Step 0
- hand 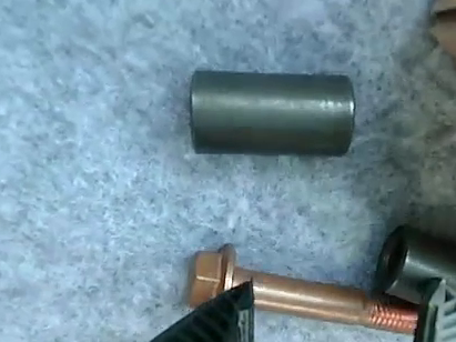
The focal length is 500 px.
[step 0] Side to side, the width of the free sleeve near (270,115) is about 1.7 centimeters.
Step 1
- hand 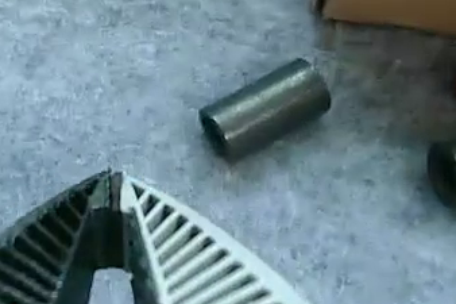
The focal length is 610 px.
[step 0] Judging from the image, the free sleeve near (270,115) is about 3.3 centimeters long.
